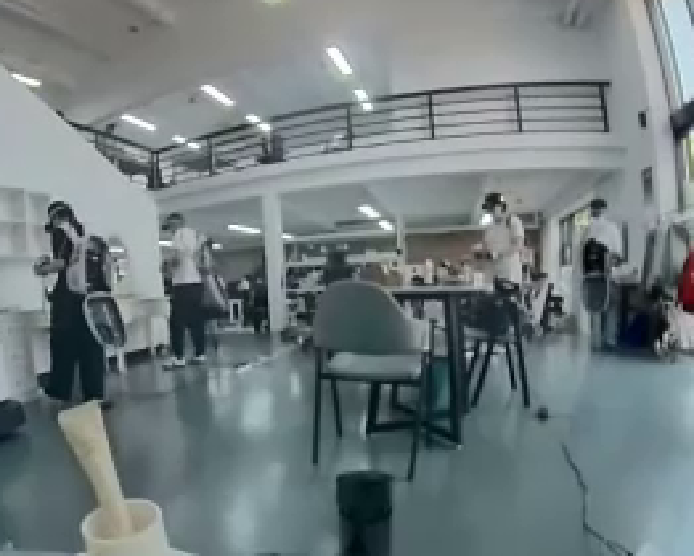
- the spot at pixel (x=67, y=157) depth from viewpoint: 347 cm
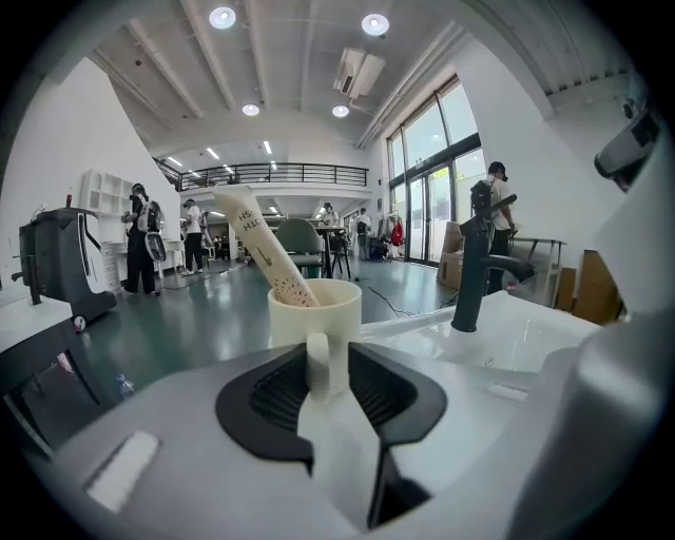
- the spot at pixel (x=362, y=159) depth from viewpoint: 595 cm
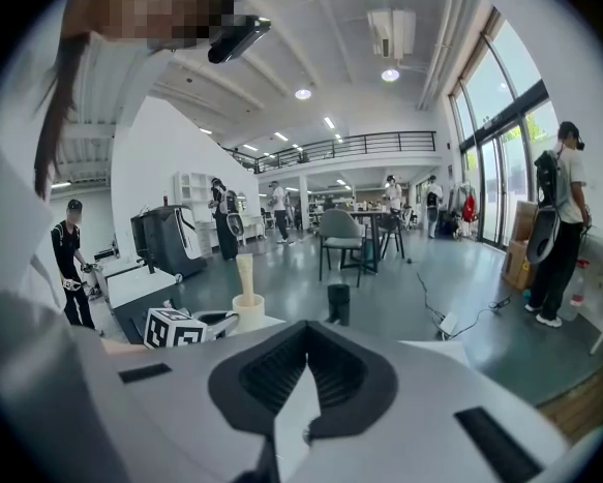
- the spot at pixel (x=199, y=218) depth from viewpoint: 300 cm
